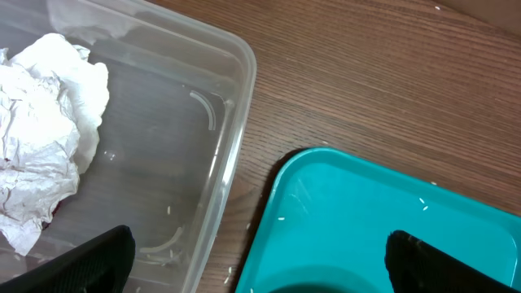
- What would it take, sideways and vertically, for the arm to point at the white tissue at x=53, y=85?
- 146 millimetres left and 31 millimetres up in the tool frame.
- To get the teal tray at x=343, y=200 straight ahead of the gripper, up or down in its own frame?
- To aim directly at the teal tray at x=343, y=200, the end effector must shift, in its own frame, down.
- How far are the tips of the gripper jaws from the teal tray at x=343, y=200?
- It's 186 millimetres.
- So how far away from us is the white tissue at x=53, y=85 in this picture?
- Looks like 184 millimetres.
